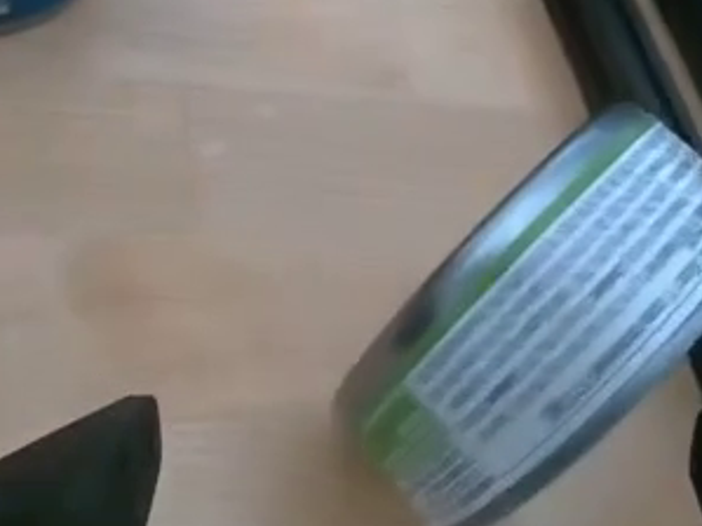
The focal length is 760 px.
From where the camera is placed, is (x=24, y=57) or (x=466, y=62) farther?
(x=466, y=62)

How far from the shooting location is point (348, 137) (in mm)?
217

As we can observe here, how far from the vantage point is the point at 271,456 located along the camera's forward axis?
16.4 centimetres

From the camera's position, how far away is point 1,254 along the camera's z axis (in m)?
0.169

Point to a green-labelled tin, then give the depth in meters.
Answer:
[562,320], 0.108 meters

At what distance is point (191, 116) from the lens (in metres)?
0.204

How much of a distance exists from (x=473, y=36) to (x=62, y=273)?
0.157 metres

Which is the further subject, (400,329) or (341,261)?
(341,261)

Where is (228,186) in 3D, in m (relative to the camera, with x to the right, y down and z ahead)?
(-0.031, -0.019, 0.196)

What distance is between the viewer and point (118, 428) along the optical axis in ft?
0.298

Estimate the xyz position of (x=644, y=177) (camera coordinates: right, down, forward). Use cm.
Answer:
(4.4, -1.3, 11.3)

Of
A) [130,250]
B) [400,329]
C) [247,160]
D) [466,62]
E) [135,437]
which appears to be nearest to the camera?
[135,437]

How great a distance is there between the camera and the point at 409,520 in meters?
0.166

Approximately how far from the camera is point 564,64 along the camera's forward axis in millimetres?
264

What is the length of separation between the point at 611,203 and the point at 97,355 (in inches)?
4.37

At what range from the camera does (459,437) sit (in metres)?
0.113

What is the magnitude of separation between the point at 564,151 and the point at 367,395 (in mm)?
49

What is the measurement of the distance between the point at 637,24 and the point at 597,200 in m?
0.171
